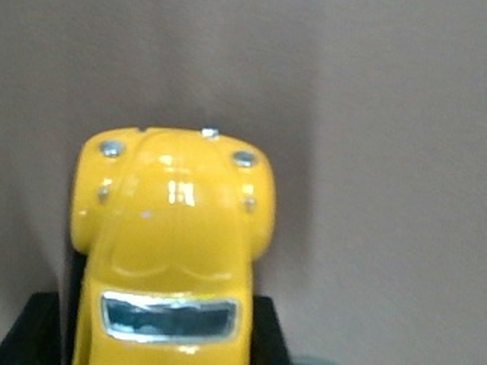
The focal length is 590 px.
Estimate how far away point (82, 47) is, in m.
0.143
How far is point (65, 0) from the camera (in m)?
0.142
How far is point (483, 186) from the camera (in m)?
0.153
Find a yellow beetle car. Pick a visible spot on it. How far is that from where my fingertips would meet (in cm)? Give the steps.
Where the fingertips would meet: at (153, 326), depth ≈ 16.4 cm
Yellow beetle car: at (174, 205), depth ≈ 12.0 cm
Forward = object depth - fingertip depth = 12.0 - 16.4 = -4.4 cm
Right of the fingertips ≈ 0.7 cm
Down from the fingertips ≈ -4.1 cm
Total distance = sqrt(forward^2 + right^2 + down^2) = sqrt((-4.4)^2 + 0.7^2 + (-4.1)^2) = 6.1 cm
